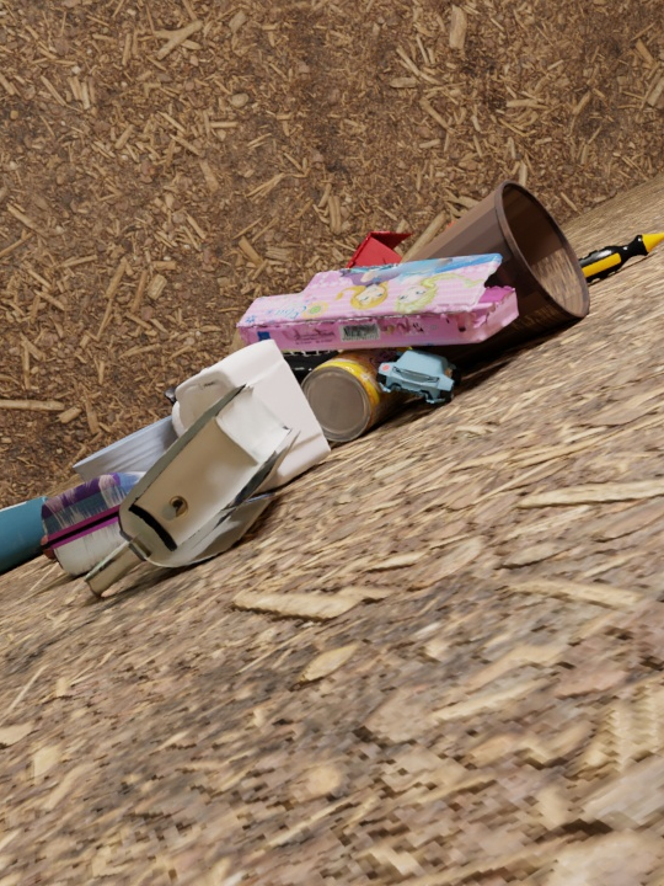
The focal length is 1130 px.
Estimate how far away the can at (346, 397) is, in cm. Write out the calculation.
Endpoints: (305, 397), (393, 354)
Physical size ≈ 8.3 cm
Size in the image = √((393 − 305)² + (397 − 354)²) = 98 px
Depth = focal length × physical size ÷ size in the image = 1130 × 8.3 ÷ 98 = 95.7 cm
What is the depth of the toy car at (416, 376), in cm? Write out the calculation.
Endpoints: (378, 366), (454, 386)
Physical size ≈ 6.2 cm
Size in the image = √((454 − 378)² + (386 − 366)²) = 79 px
Depth = focal length × physical size ÷ size in the image = 1130 × 6.2 ÷ 79 = 88.7 cm
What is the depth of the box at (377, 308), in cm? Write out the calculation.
Endpoints: (237, 324), (517, 299)
Physical size ≈ 23.3 cm
Size in the image = √((517 − 237)² + (324 − 299)²) = 281 px
Depth = focal length × physical size ÷ size in the image = 1130 × 23.3 ÷ 281 = 93.7 cm
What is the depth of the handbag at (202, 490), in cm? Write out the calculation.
Endpoints: (273, 418), (95, 595)
Physical size ≈ 17.3 cm
Size in the image = √((273 − 95)² + (595 − 418)²) = 251 px
Depth = focal length × physical size ÷ size in the image = 1130 × 17.3 ÷ 251 = 77.9 cm
